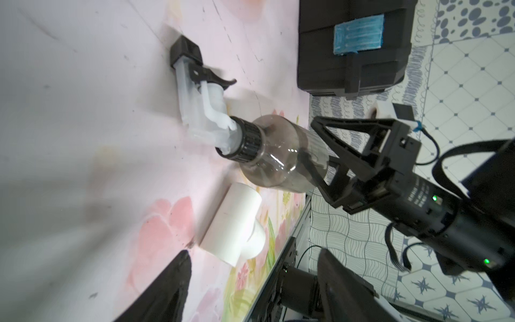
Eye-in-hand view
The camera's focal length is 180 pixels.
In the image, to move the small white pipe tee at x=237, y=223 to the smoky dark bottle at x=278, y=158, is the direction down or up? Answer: up
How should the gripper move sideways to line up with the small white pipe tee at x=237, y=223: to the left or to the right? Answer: left
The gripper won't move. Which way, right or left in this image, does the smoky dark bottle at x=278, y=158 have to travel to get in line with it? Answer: left
